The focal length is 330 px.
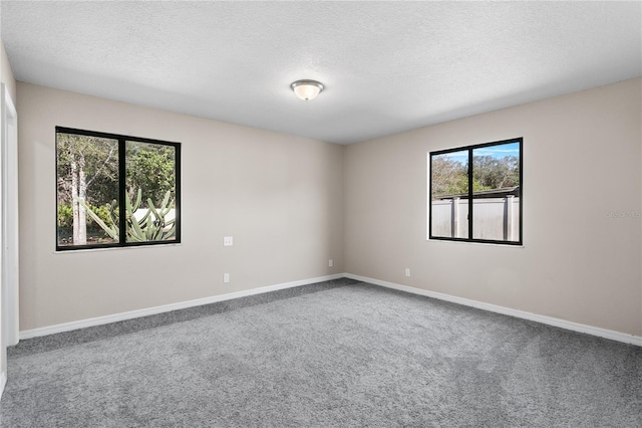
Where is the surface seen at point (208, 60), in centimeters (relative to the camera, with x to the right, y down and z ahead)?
(-96, -131, 286)

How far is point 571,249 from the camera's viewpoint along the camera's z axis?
11.8ft

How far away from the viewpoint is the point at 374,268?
5773 mm

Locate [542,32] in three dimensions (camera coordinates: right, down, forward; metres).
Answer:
(1.59, -1.30, 2.41)

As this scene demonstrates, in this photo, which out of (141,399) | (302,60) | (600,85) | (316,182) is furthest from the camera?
(316,182)

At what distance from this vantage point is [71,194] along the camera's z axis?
3.70 meters

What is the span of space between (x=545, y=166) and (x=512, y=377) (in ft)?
7.95

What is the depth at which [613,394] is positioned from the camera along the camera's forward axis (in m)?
2.29

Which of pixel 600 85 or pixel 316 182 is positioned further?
pixel 316 182

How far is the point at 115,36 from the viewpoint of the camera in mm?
2479

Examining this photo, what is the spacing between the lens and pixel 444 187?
16.1ft

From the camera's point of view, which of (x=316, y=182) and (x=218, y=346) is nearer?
(x=218, y=346)

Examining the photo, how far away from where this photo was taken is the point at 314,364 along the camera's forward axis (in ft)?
9.00

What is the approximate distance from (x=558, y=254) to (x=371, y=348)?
236 cm

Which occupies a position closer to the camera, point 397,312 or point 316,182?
point 397,312

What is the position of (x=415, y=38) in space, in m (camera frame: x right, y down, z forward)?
(0.71, -1.30, 2.49)

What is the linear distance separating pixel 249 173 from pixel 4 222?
9.25ft

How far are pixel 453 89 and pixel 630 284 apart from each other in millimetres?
2551

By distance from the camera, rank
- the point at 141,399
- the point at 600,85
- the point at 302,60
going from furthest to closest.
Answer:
the point at 600,85 → the point at 302,60 → the point at 141,399

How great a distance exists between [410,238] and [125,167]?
402 centimetres

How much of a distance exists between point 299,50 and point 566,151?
9.98ft

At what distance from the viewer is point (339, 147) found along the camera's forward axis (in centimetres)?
629

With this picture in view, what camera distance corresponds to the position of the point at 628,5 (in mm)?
2102
